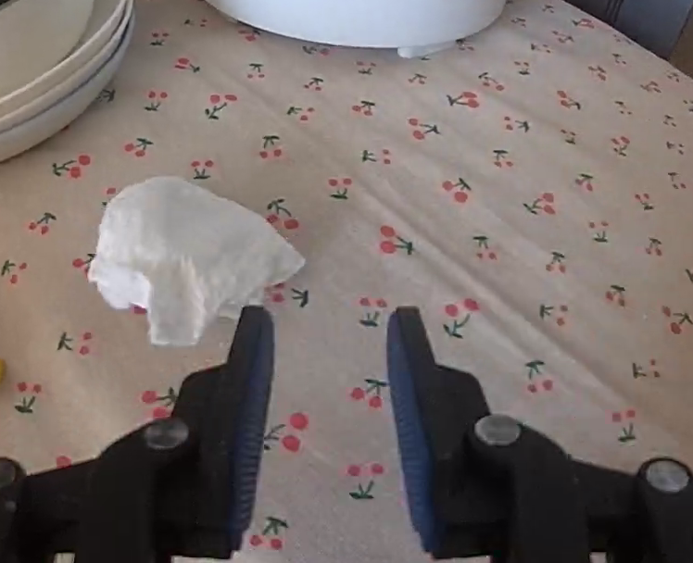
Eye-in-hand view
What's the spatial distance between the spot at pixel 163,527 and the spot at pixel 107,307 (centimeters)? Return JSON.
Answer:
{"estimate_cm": 14.3}
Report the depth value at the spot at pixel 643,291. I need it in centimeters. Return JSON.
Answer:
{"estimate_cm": 22.3}
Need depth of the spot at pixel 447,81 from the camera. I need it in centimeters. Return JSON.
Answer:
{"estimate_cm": 29.1}
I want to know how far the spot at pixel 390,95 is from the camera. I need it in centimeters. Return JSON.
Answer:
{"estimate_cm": 28.0}
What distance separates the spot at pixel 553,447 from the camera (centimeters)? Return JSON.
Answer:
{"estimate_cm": 7.9}
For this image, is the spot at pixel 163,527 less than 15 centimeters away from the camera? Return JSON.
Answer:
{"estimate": true}
